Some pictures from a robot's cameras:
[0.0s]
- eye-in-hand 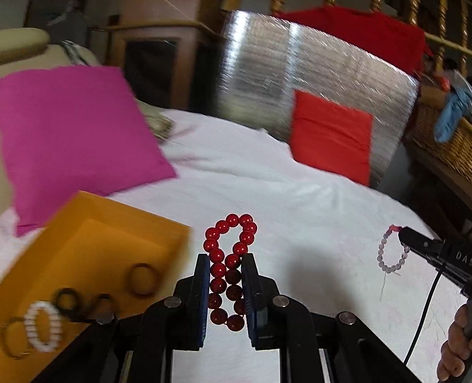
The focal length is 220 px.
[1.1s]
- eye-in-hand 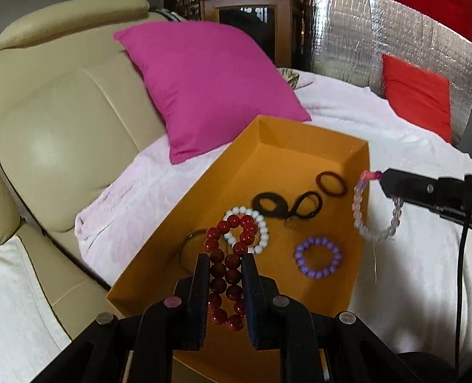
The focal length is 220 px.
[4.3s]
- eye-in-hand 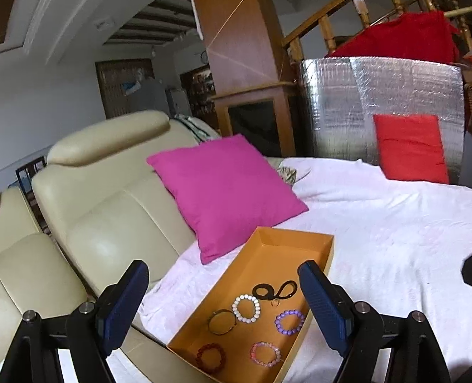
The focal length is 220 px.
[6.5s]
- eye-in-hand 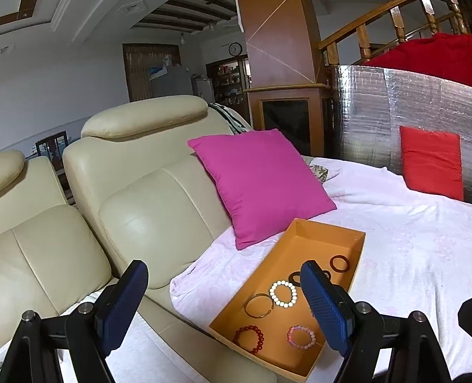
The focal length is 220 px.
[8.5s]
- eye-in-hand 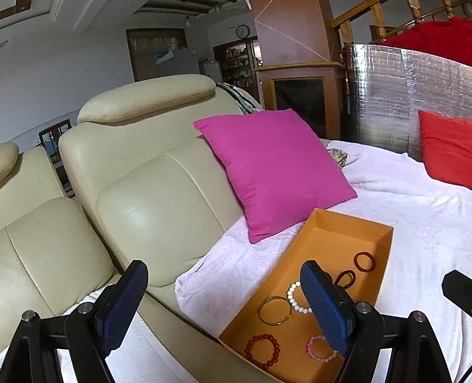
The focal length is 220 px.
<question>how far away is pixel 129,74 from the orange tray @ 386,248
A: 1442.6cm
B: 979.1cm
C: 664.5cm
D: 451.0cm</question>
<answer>D: 451.0cm</answer>
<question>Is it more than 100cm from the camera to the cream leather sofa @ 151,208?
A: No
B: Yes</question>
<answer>A: No</answer>
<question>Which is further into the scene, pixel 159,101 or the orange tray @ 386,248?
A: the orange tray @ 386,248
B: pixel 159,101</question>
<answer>B: pixel 159,101</answer>
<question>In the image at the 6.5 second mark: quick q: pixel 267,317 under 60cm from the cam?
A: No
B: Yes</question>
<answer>B: Yes</answer>
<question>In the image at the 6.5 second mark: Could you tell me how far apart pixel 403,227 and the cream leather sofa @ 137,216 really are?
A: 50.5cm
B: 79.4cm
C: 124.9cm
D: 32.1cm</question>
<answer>B: 79.4cm</answer>
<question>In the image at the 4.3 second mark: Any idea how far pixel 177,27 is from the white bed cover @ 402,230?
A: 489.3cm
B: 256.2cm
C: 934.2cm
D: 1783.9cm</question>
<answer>A: 489.3cm</answer>
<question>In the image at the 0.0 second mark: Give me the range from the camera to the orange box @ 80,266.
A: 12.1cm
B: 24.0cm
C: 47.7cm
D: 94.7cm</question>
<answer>B: 24.0cm</answer>
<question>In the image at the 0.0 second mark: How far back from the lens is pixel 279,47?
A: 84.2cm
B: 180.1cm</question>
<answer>A: 84.2cm</answer>
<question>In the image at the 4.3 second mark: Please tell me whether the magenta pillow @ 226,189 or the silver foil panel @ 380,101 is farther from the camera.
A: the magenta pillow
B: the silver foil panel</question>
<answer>B: the silver foil panel</answer>
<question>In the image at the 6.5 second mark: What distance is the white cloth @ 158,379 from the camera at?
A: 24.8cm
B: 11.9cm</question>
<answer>A: 24.8cm</answer>
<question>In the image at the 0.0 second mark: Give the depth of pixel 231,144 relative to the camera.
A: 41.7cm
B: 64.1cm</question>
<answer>B: 64.1cm</answer>
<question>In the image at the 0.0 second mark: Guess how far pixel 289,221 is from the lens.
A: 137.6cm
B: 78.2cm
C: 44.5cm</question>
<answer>C: 44.5cm</answer>
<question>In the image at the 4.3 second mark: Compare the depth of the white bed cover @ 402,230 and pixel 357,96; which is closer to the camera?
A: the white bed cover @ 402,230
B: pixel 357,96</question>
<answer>A: the white bed cover @ 402,230</answer>
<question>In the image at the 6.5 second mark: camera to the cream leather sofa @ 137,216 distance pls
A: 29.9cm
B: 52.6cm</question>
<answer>B: 52.6cm</answer>
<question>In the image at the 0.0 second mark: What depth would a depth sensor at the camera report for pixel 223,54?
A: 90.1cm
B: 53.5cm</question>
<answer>A: 90.1cm</answer>
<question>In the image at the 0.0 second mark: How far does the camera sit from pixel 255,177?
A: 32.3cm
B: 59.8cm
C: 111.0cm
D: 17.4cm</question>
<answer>B: 59.8cm</answer>
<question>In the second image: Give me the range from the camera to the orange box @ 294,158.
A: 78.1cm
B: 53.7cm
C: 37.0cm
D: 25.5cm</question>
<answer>C: 37.0cm</answer>
